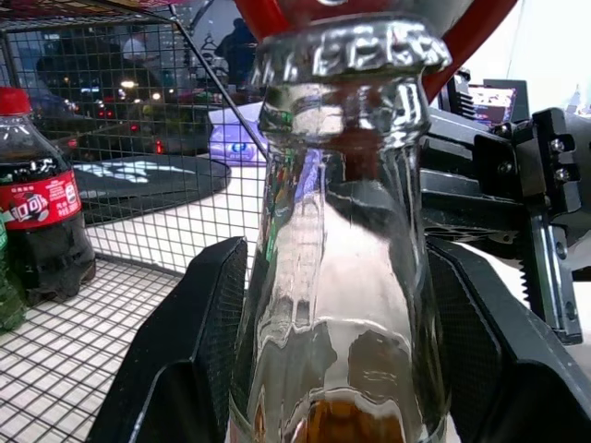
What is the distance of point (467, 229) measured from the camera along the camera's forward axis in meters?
0.127

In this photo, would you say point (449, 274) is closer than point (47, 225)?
Yes

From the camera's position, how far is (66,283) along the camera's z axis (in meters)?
0.285

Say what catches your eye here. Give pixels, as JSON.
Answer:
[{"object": "crimped cap", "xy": [355, 48]}]

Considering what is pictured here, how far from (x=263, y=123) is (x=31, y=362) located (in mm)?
249

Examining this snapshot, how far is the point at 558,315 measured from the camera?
4.54 inches

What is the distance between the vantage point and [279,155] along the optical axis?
2.93 inches

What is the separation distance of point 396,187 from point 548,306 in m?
0.084

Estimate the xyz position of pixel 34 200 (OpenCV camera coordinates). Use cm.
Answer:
(-18.3, -1.4, 25.1)

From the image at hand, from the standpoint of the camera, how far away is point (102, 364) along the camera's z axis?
227 mm

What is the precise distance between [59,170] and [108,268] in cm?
11.0

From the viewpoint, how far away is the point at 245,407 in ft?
0.251

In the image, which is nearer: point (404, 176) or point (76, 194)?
point (404, 176)

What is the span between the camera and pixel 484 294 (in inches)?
2.73

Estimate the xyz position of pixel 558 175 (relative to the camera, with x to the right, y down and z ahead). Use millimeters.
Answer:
(86, -15, 119)

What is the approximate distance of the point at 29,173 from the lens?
0.249 meters

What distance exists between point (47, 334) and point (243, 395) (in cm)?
24.4
